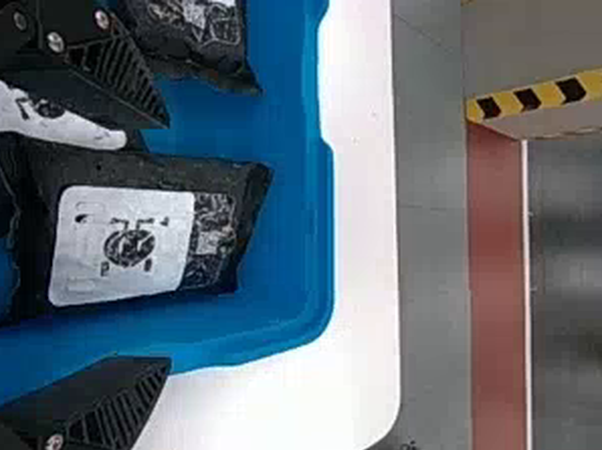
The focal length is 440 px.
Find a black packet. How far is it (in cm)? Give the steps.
Position in the image: (132, 225)
Opposite edges: (14, 229), (254, 227)
Span in pixels = sqrt((254 - 14)**2 + (229 - 227)**2) = 240 px
Physical span ~ 12.3 cm
Depth = focal length * physical span / span in pixels = 440 * 12.3 / 240 = 22.6 cm
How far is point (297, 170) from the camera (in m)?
0.269
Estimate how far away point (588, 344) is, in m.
3.932
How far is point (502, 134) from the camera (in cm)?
259.5
